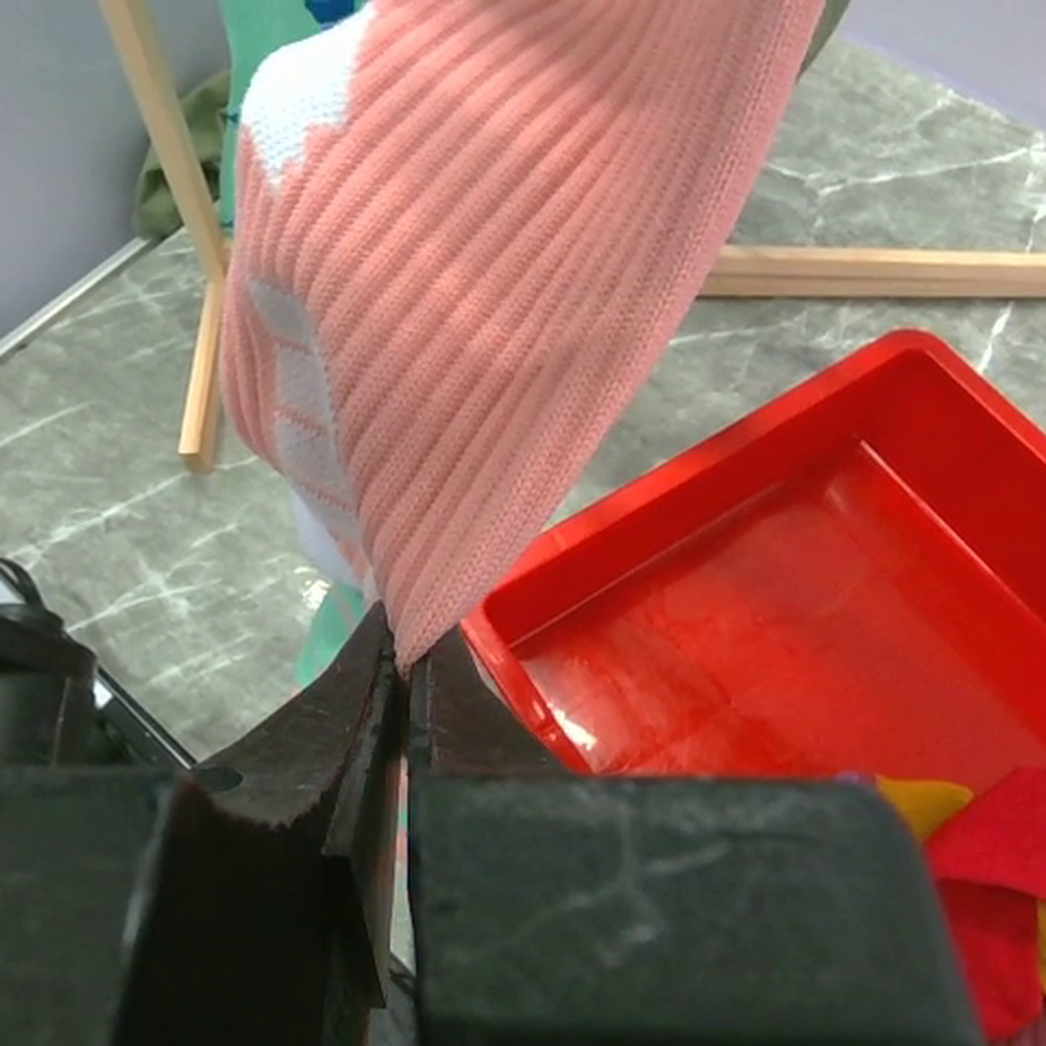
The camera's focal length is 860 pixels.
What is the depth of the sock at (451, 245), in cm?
12.2
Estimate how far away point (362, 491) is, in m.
0.12
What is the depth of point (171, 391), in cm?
52.7
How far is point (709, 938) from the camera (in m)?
0.03
